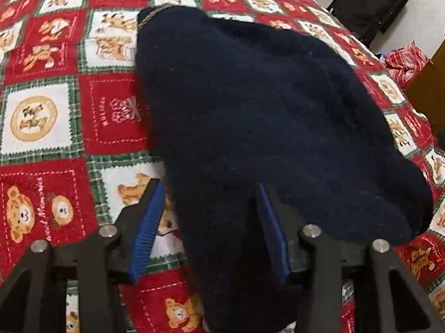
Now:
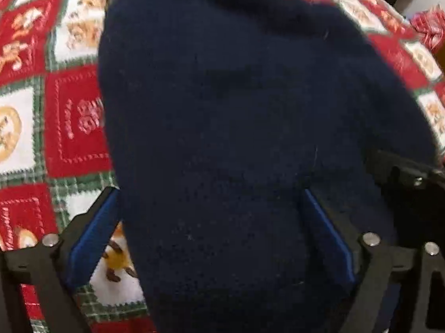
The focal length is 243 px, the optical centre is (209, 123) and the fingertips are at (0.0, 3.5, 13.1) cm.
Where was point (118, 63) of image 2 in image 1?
[160, 71]
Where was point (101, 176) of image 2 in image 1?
[132, 155]
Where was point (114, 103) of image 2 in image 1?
[157, 103]
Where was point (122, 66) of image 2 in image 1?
[163, 72]
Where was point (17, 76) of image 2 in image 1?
[50, 73]
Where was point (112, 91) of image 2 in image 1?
[156, 93]
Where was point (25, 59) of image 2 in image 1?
[58, 60]
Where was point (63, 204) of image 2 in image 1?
[99, 175]
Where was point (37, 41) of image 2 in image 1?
[67, 47]
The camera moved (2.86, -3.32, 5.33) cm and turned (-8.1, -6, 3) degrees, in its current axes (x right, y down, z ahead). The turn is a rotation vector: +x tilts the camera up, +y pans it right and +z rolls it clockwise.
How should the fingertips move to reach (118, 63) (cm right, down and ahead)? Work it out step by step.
In image 1: (160, 71)
Lens distortion: small
With the camera's turn undone = (160, 71) rotated by (8.1, 6, -3) degrees = (181, 37)
Shift in x = 181 − 118 = 63 px
Pixels from centre = 181 − 209 = -28 px
Depth = (focal length × move right − pixels from centre × move ahead) / shift = (243 × 2.86 − (-28) × 5.33) / 63 = (694.98 − (-149.24)) / 63 = 844.22 / 63 = 13.4 cm
Right of the camera ≈ -5.4 cm
Down from the camera ≈ -3.6 cm
From the fingertips = (right, down, depth) − fingertips = (-5.4, -3.6, 13.4) − (0.0, 3.5, 13.1) = (-5.4, -7.1, 0.3) cm
Would the fingertips close on that exact spot? no
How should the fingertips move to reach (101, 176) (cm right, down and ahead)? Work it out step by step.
In image 1: (132, 155)
Lens distortion: too large to triangulate
Depth ≈ 14.4 cm
Right of the camera ≈ -7.0 cm
Down from the camera ≈ 3.4 cm
From the fingertips = (right, down, depth) − fingertips = (-7.0, 3.4, 14.4) − (0.0, 3.5, 13.1) = (-7.0, -0.1, 1.3) cm
Would the fingertips close on that exact spot? no
